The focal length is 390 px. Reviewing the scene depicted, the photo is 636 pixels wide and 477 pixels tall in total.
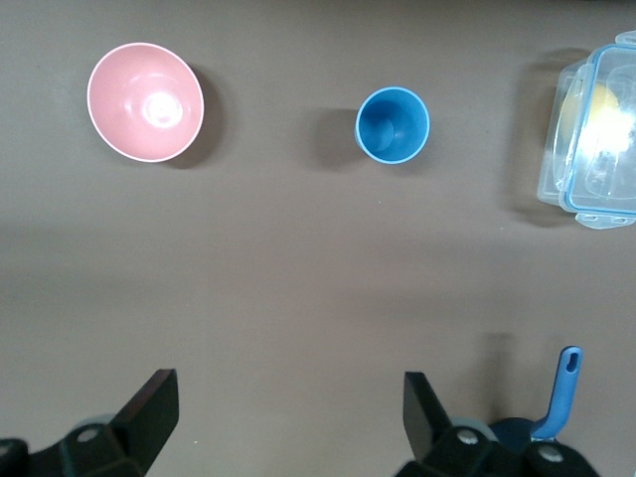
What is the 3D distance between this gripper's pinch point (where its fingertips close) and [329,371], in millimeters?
462

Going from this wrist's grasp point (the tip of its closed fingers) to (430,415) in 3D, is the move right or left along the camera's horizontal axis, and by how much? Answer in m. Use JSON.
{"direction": "right", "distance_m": 0.044}

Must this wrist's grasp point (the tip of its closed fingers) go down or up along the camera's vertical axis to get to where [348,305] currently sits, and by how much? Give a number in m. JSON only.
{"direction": "down", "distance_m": 0.039}

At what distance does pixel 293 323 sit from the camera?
1.908ft

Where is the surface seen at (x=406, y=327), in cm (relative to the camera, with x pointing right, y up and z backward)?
(13.4, -13.5, -59.5)

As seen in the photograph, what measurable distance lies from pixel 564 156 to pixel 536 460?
1.713 feet

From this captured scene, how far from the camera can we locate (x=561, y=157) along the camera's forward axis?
20.14 inches

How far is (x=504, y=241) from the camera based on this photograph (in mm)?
576

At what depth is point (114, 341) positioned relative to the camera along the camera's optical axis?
0.57 m

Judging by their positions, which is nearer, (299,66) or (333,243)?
(299,66)

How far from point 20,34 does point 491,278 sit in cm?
72.1

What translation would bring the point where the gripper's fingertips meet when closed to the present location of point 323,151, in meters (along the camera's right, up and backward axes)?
(0.015, 0.182, -0.369)

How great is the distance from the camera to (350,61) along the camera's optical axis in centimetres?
51.1

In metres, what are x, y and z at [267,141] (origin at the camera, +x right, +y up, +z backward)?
(-0.072, 0.135, -0.525)

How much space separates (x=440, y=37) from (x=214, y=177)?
36.0cm

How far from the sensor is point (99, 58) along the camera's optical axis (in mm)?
490

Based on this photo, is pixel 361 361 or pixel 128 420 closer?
pixel 128 420

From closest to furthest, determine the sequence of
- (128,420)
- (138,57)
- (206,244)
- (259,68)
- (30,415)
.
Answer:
(128,420), (138,57), (259,68), (206,244), (30,415)

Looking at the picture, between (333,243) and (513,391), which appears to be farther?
(513,391)

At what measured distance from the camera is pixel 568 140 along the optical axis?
19.59 inches

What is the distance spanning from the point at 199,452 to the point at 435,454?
2.085 feet

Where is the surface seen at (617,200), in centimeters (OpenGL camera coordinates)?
(40.5, 5.4, -51.9)

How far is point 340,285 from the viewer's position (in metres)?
0.57

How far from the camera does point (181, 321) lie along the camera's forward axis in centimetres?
56.9

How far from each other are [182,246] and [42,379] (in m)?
0.30

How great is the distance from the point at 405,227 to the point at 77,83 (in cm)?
48.3

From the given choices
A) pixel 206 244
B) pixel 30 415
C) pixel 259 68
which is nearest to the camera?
pixel 259 68
